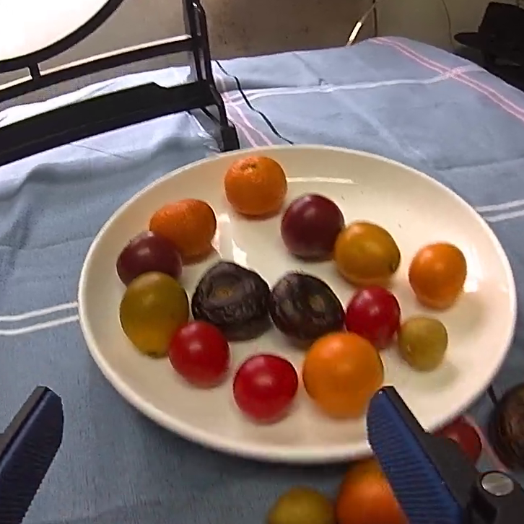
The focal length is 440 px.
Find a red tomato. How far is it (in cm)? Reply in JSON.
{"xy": [265, 383], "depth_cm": 18.9}
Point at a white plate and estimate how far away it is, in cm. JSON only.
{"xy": [370, 188], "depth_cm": 32.0}
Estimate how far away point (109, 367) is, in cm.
20.1
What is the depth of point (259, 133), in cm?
45.0
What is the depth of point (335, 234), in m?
0.27
